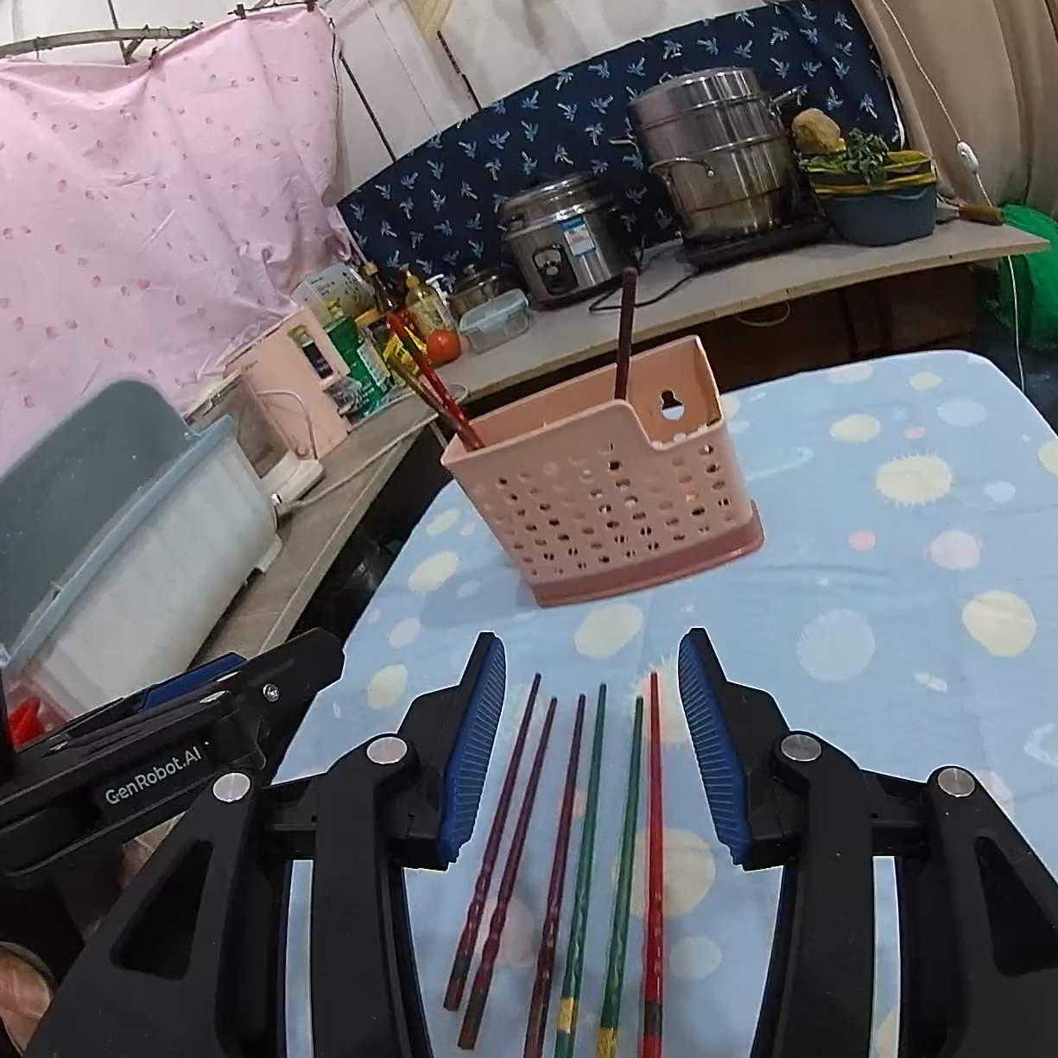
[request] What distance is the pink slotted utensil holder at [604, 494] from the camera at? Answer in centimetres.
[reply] about 35.1 centimetres
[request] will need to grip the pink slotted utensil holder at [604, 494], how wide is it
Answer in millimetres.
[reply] about 179 millimetres
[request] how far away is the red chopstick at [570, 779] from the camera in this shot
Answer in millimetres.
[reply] about 289 millimetres
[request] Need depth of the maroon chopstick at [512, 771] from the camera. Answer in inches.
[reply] about 12.2 inches
